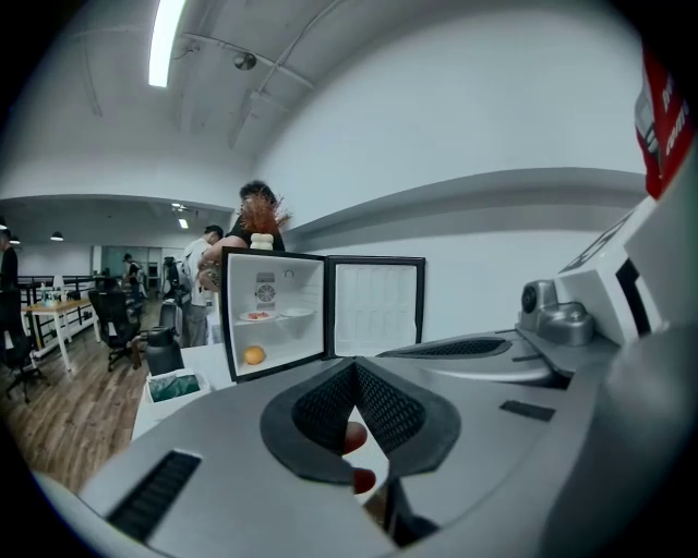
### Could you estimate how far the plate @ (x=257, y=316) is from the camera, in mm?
Roughly 600 mm

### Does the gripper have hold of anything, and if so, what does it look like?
Nothing clearly; fingertips show behind the jaws

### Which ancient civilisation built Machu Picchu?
The Inca

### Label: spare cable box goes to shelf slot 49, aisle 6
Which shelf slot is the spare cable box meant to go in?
The spare cable box goes in shelf slot 49.

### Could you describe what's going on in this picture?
A small fridge with its door open stands on a white surface in a bright, white-walled room, seen past the grey and black jaws of a gripper. Someone with dark hair is behind the fridge, and other people are further back. To the left there are office chairs and tables on a wood-look floor.

